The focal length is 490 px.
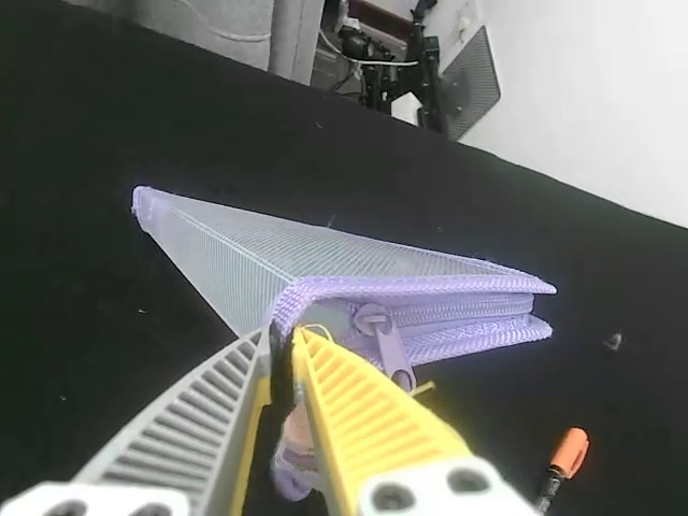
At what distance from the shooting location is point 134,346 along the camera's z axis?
0.275m

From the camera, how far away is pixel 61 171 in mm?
303

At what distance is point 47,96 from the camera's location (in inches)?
12.68

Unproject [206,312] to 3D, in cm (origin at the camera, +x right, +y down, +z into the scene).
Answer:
(-7.7, 3.7, 29.9)

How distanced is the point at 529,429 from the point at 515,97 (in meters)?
1.102

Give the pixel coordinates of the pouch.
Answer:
[355, 280]

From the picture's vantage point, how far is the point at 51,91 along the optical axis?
32.4 cm

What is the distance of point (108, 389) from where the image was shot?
261 millimetres

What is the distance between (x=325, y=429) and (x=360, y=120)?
0.361 m

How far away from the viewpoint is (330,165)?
1.273ft

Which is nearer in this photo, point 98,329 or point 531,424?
point 98,329

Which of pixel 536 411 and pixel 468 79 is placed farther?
pixel 468 79

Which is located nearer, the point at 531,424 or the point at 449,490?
the point at 449,490

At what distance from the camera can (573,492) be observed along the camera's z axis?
0.343 m

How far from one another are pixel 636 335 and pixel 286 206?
0.334 metres

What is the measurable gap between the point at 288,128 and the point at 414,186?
0.115m

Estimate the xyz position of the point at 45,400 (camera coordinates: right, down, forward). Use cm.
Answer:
(-14.5, 7.5, 24.8)

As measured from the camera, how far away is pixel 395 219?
0.388 metres
